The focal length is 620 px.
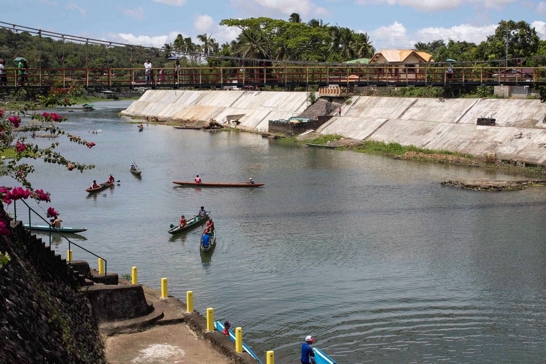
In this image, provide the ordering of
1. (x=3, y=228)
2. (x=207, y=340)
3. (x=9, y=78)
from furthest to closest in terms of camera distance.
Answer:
1. (x=9, y=78)
2. (x=207, y=340)
3. (x=3, y=228)

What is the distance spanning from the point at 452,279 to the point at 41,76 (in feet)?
75.6

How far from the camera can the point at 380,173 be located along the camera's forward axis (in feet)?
162

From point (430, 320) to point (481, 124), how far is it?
128ft

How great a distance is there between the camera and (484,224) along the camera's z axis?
33625 millimetres

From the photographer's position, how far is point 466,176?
47062mm

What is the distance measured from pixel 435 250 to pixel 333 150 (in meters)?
35.2

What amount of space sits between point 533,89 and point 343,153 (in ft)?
62.7

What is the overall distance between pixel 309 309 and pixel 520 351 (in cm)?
719

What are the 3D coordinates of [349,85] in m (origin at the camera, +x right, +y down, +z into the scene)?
(9.51, -12.07, 77.19)

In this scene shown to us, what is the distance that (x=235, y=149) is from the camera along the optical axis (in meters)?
65.8

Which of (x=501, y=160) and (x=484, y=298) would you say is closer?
(x=484, y=298)

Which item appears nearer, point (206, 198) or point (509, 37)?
point (206, 198)

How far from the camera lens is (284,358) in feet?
62.5

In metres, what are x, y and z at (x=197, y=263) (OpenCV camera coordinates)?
(-3.41, 3.69, 28.05)

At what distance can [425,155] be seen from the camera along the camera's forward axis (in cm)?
5553

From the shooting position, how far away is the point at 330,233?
3225cm

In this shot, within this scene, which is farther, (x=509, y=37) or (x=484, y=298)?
(x=509, y=37)

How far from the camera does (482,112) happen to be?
58.9 meters

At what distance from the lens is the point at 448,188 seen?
43.1 m

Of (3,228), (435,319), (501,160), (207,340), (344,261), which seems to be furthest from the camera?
(501,160)

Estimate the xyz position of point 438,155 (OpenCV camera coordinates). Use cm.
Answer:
(1463, -237, 5475)

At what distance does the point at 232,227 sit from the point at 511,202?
1779cm
